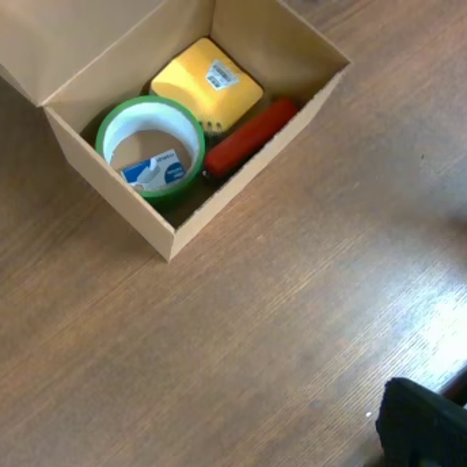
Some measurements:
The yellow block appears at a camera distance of 40.6cm.
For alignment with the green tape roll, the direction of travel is left.
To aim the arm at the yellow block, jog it 2.8cm right and 3.0cm up.
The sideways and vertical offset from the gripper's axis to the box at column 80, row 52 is 6.7cm left and 5.7cm up.
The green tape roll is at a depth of 38.8cm.
